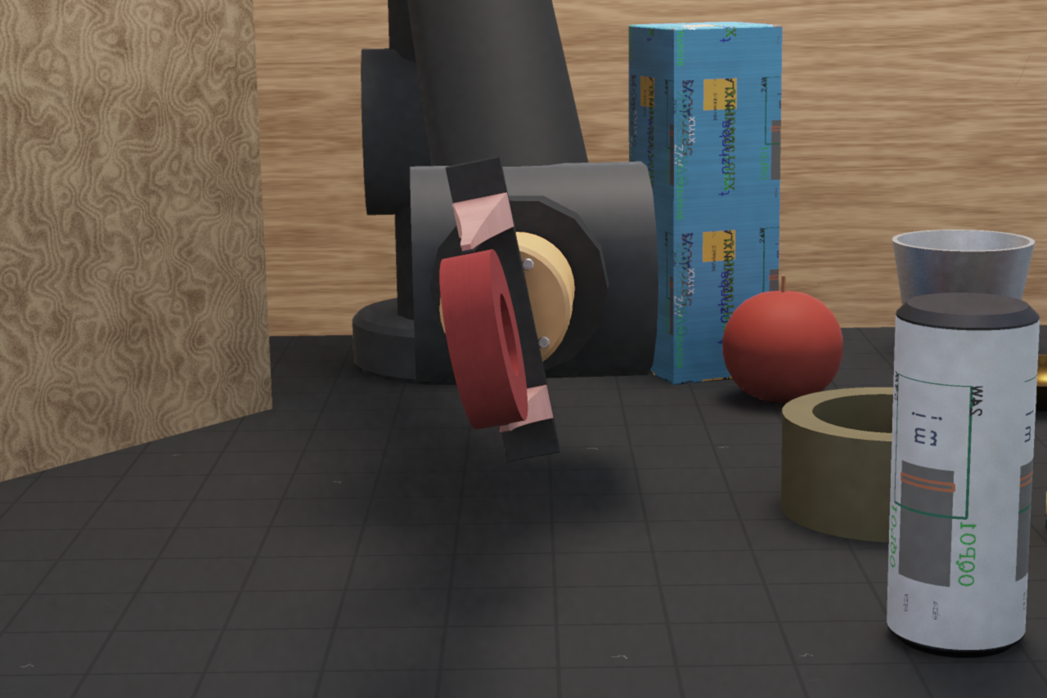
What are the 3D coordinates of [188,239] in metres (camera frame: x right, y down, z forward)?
(-0.190, -0.062, 1.025)

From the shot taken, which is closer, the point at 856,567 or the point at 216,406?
the point at 856,567

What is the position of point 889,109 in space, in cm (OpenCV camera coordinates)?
(31.3, -20.6, 154.6)

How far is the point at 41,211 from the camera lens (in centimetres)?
94.5

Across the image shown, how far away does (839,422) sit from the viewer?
902mm

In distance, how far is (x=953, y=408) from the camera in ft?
2.192

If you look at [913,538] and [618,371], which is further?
[618,371]

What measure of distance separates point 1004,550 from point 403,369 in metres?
0.536

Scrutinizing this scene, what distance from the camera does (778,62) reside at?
1.114 metres

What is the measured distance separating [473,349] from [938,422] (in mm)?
176

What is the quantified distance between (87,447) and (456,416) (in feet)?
0.701

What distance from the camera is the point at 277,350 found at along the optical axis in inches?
49.37

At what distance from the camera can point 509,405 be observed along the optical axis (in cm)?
66.4

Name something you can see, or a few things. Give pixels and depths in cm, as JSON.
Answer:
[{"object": "can", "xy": [962, 472], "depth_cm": 67.2}]

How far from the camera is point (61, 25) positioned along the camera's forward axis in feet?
3.087

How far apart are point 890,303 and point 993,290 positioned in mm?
429

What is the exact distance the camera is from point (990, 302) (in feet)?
2.254

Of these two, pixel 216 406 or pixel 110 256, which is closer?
pixel 110 256
